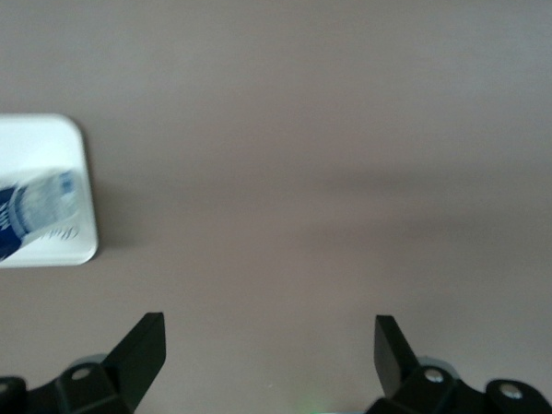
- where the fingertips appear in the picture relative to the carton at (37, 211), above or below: below
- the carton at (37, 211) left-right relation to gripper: left
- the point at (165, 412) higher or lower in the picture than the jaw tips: lower
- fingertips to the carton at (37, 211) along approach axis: 26.5 cm
